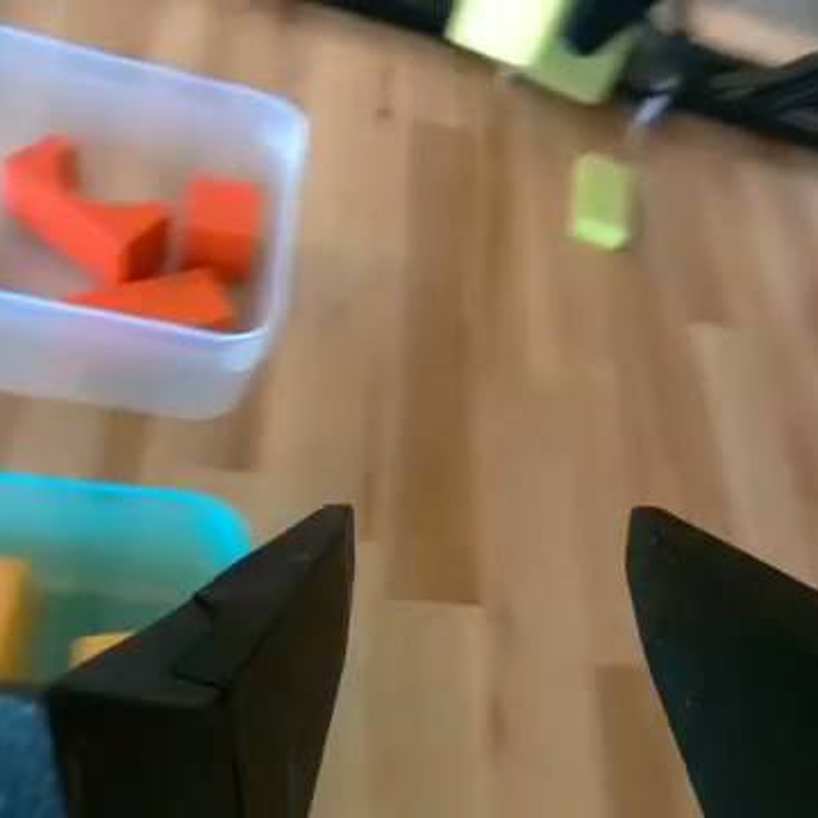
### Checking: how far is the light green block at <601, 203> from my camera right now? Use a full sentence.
The camera sees the light green block at <601, 203> at a depth of 42.6 centimeters.

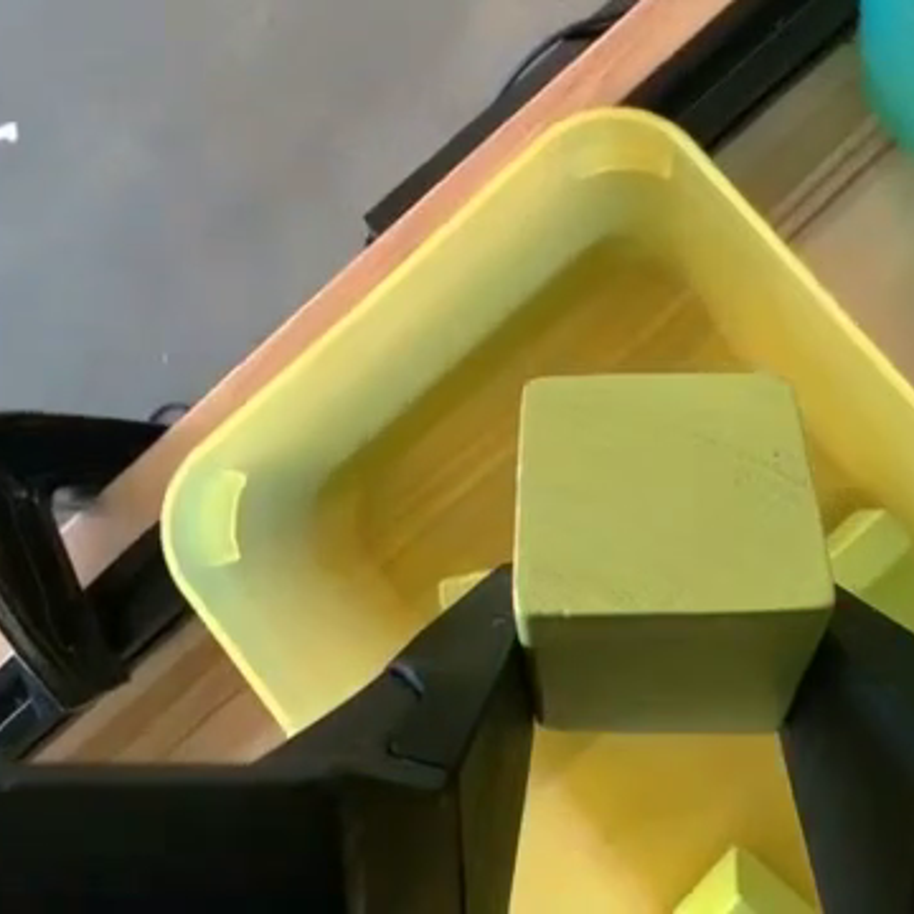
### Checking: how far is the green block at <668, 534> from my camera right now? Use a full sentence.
The camera sees the green block at <668, 534> at a depth of 8.7 centimeters.

